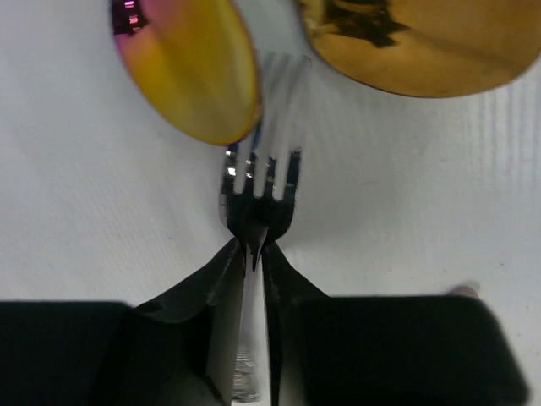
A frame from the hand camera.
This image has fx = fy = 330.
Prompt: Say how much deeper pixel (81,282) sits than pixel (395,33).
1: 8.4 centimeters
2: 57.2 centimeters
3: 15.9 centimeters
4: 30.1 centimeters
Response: 1

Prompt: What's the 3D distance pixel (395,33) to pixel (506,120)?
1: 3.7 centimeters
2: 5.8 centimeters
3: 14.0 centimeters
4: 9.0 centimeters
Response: 2

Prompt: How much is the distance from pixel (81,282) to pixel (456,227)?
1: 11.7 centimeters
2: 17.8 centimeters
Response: 2

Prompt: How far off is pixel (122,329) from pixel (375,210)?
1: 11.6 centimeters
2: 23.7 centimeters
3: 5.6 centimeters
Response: 1

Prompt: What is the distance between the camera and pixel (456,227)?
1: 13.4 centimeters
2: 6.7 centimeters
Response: 1

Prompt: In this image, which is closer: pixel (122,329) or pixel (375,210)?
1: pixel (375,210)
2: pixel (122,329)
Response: 2

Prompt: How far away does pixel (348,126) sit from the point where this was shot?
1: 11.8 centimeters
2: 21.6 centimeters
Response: 1

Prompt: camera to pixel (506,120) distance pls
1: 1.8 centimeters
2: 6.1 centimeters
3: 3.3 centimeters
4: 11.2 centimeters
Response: 4

